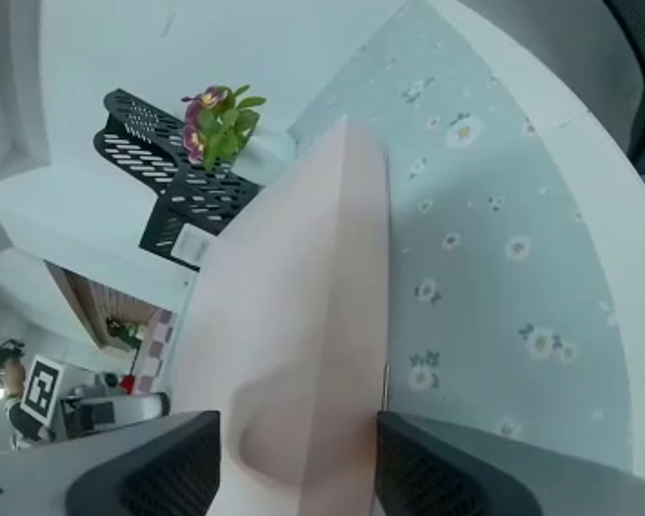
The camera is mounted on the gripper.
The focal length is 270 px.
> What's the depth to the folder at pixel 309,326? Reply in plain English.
Maybe 10.2 cm.
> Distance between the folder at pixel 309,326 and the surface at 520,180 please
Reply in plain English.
My estimate is 10.5 cm.
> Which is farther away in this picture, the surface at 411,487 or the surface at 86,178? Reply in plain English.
The surface at 86,178, by depth.
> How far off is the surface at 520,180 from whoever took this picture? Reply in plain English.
About 10.1 cm from the camera.
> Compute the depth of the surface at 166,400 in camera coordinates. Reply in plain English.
Looks like 19.8 cm.
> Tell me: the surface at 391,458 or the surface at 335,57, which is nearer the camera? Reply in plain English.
Going with the surface at 391,458.
